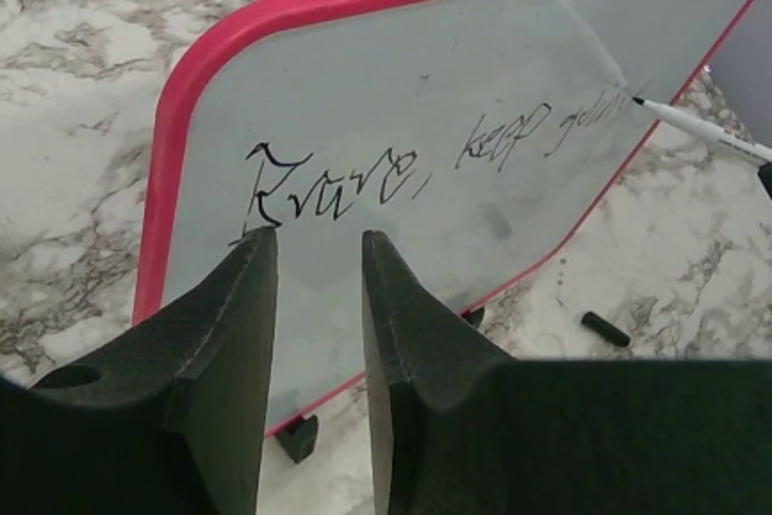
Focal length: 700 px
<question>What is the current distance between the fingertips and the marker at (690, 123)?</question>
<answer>Distance is 26.0 centimetres.</answer>
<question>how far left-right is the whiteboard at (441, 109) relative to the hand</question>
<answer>It's 3.6 centimetres right.</answer>
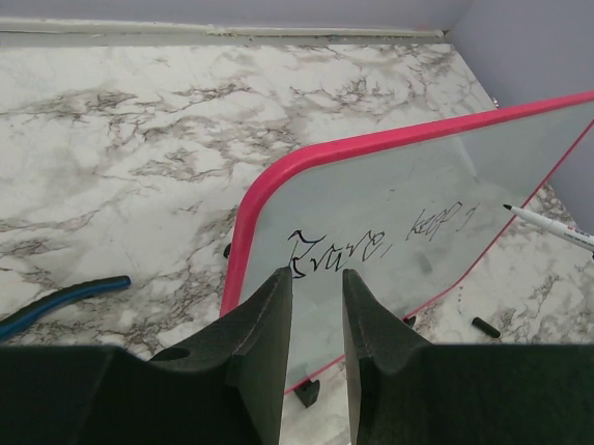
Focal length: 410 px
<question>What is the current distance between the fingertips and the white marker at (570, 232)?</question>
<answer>Distance is 21.9 centimetres.</answer>
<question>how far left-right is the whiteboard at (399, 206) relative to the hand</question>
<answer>It's 4.2 centimetres right.</answer>
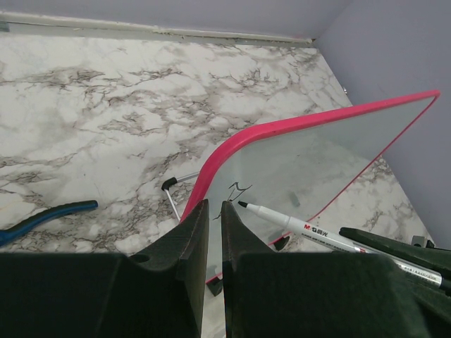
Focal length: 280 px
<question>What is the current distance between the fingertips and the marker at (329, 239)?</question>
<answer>Distance is 7.8 centimetres.</answer>
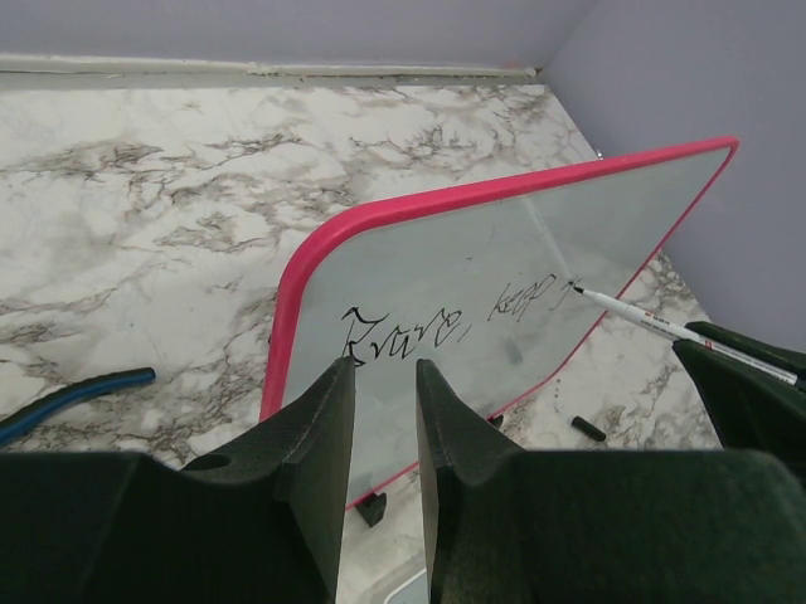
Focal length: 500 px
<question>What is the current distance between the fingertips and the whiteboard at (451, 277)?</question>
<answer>Distance is 6.5 centimetres.</answer>
